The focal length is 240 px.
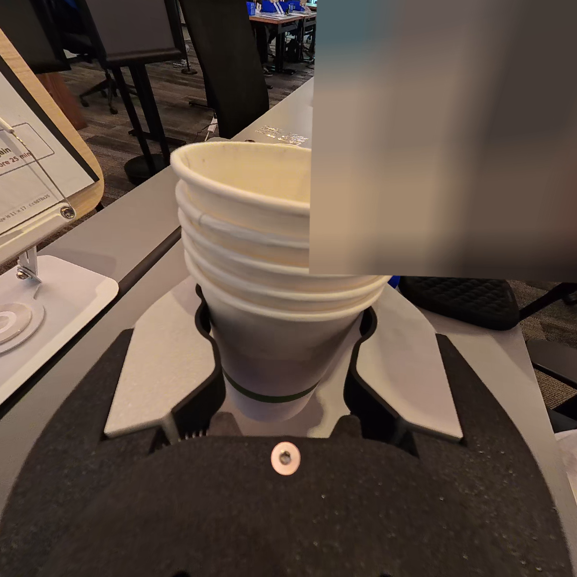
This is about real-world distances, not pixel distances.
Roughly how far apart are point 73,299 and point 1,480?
0.657 feet

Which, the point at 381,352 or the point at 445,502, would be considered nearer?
the point at 445,502

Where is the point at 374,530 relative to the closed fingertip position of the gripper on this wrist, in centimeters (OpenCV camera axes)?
(1.5, 4.8, -10.4)

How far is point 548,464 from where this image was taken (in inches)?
10.42

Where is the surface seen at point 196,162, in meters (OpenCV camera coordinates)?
(-0.036, -0.049, 0.094)

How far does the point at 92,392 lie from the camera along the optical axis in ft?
0.213

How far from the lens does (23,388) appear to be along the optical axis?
26.7 centimetres

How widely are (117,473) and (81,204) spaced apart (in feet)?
1.051

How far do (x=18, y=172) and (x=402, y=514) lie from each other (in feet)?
1.150

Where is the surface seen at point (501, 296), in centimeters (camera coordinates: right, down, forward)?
(34.3, 1.3, 39.0)

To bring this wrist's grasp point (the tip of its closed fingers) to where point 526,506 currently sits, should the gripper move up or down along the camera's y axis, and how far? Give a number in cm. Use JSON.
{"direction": "down", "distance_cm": 5.0}

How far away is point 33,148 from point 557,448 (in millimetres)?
632

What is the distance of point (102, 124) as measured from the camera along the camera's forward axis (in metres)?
2.378

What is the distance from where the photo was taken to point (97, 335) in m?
0.310

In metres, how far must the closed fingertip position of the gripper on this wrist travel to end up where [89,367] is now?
0.291

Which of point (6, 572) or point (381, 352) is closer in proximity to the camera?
point (6, 572)

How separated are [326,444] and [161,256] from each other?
43.1 cm

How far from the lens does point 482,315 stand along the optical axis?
0.364m

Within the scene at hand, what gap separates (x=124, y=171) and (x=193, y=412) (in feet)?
7.834

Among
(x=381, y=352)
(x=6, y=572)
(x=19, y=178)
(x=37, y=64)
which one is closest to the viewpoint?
(x=6, y=572)

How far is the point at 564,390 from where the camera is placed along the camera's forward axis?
3.489 feet

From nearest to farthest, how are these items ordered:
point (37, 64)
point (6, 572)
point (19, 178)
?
point (6, 572)
point (19, 178)
point (37, 64)

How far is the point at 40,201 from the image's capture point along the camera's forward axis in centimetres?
23.2

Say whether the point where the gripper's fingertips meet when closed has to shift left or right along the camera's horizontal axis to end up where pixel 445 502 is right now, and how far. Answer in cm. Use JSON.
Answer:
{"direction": "right", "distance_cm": 2.9}

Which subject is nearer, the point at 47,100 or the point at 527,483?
the point at 527,483

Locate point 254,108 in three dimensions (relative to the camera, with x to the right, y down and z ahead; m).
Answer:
(-0.162, -0.864, 1.163)

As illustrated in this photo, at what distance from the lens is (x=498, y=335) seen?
0.366m
